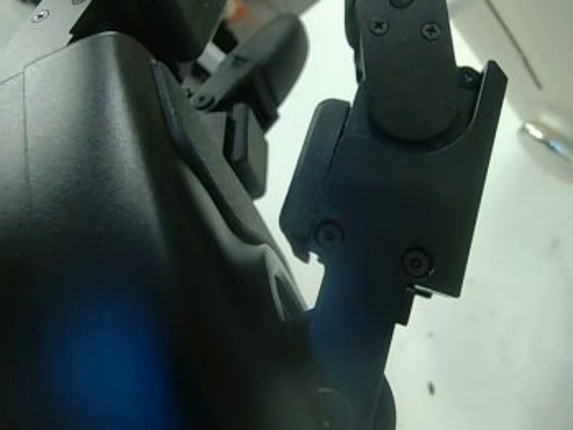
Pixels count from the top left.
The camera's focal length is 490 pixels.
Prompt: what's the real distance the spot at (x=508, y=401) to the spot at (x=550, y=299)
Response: 0.042 m

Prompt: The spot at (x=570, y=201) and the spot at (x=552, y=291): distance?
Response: 0.043 m

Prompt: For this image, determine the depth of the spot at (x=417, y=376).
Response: 0.214 m

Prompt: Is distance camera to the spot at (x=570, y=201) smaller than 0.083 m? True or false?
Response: False

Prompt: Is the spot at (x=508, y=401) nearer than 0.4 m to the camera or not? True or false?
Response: True

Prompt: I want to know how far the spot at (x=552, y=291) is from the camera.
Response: 0.192 m

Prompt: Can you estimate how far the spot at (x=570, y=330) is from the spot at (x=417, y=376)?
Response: 0.065 m

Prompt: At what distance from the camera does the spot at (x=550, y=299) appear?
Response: 0.191 m

